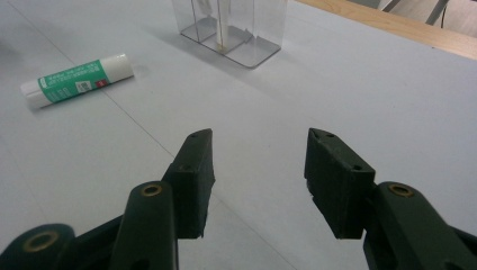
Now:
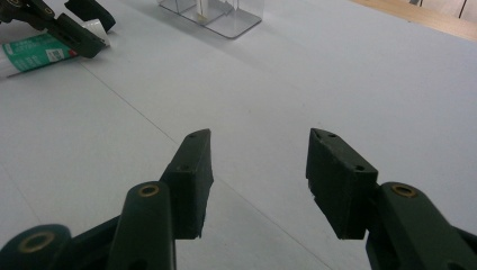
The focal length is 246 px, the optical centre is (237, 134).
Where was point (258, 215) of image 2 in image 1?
[278, 258]
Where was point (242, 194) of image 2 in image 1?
[262, 234]
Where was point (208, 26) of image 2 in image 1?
[228, 55]
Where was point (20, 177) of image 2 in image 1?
[49, 210]
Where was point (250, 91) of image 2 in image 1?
[269, 123]
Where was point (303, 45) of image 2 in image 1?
[322, 74]
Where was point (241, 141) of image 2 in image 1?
[261, 176]
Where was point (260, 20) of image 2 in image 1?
[279, 48]
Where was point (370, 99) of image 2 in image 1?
[393, 132]
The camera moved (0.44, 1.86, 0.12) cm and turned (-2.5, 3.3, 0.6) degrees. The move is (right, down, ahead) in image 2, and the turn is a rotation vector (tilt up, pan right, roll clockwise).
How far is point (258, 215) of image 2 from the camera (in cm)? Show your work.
Same point in image 1: (278, 258)
Lens distortion: small
With the camera's turn undone = (278, 258) rotated by (2.5, -3.3, -0.6) degrees = (264, 244)
Shift in y = 244 - 215 = 29 px
Pixels from centre = 244 - 134 = 110 px
Depth = (focal length * move down - pixels from centre * move ahead) / shift = (246 * 1.86 - 110 * 0.12) / 29 = (457.56 - 13.2) / 29 = 444.36 / 29 = 15.3 cm
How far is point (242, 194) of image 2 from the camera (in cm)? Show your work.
Same point in image 1: (262, 234)
Lens distortion: small
With the camera's turn undone = (262, 234) rotated by (2.5, -3.3, -0.6) degrees = (248, 221)
Shift in y = 221 - 194 = 27 px
Pixels from centre = 221 - 134 = 87 px
Depth = (focal length * move down - pixels from centre * move ahead) / shift = (246 * 1.86 - 87 * 0.12) / 27 = (457.56 - 10.44) / 27 = 447.12 / 27 = 16.6 cm
